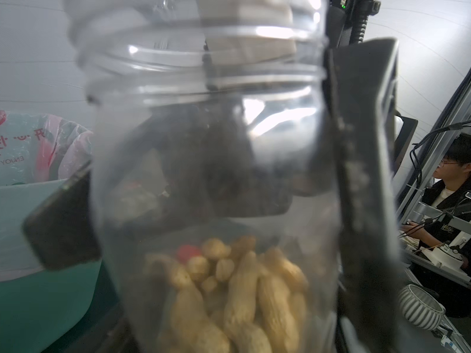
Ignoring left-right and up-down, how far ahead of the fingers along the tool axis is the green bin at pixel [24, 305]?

6.6 centimeters

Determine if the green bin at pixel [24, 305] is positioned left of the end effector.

Yes

